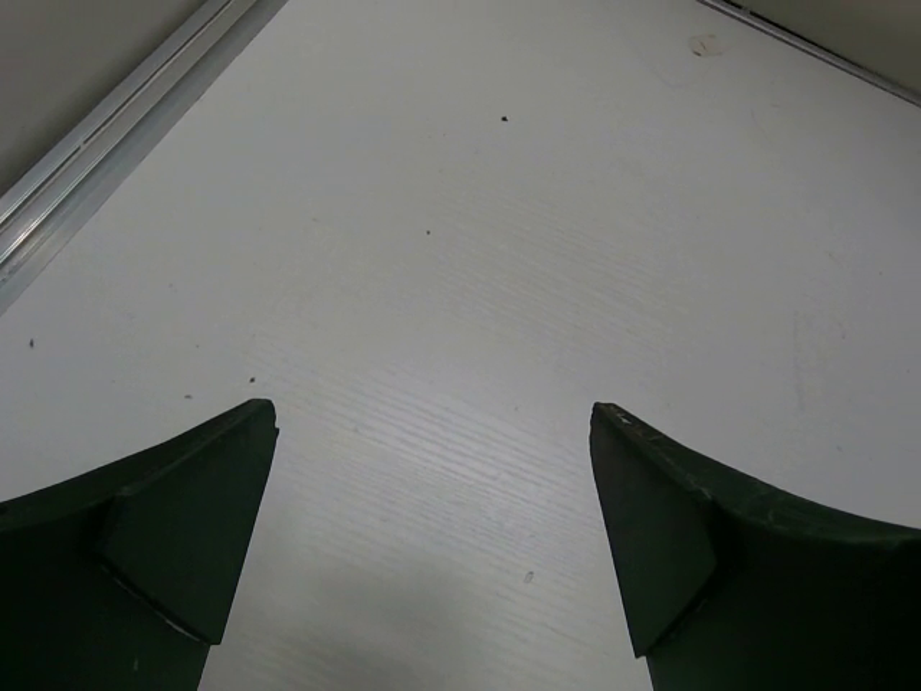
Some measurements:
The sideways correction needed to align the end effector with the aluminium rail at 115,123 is 173 millimetres left.
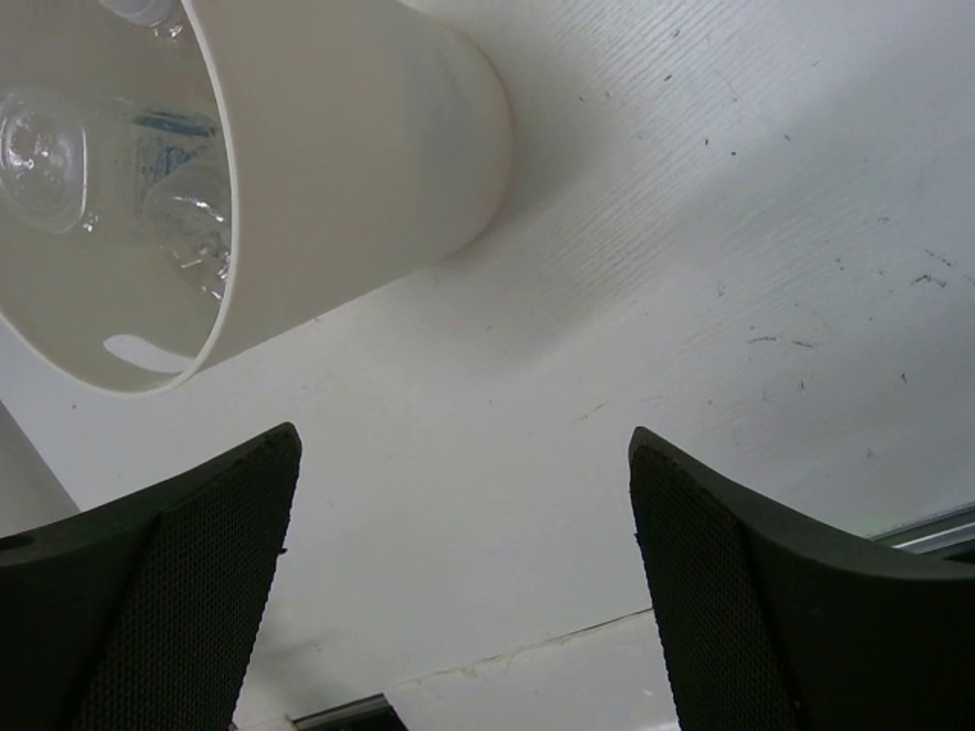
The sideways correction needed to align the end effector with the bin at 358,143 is 44 millimetres left.
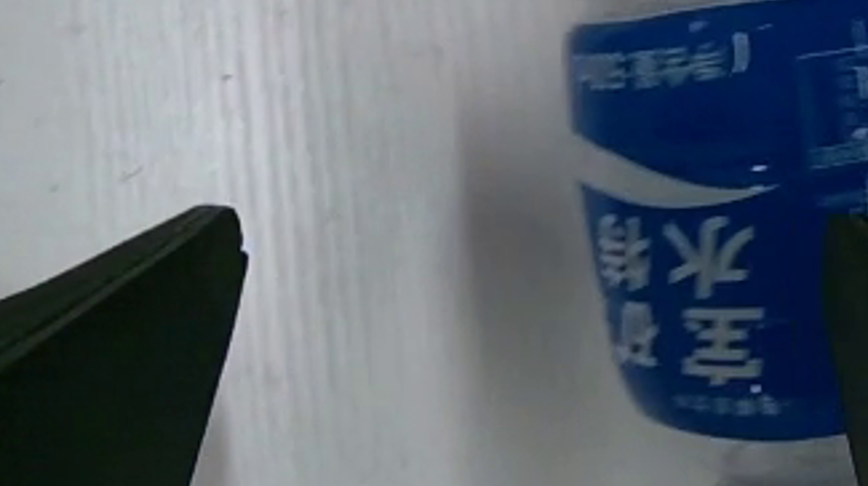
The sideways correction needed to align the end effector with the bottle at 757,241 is 34 millimetres right.
